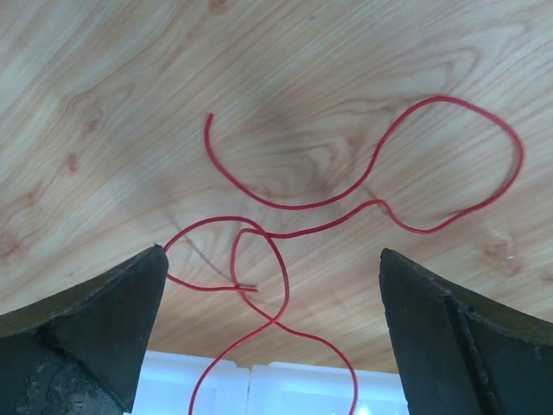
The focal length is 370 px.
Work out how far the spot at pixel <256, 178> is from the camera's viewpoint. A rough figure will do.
17 centimeters

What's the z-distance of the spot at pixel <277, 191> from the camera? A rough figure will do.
17 centimeters

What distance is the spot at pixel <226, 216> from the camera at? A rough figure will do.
18 centimeters

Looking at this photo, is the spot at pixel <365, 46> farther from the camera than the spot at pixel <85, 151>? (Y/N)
N

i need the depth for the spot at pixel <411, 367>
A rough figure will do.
11 centimeters

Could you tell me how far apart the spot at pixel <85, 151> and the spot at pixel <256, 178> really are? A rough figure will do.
8 centimeters

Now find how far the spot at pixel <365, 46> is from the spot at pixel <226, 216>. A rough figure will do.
10 centimeters

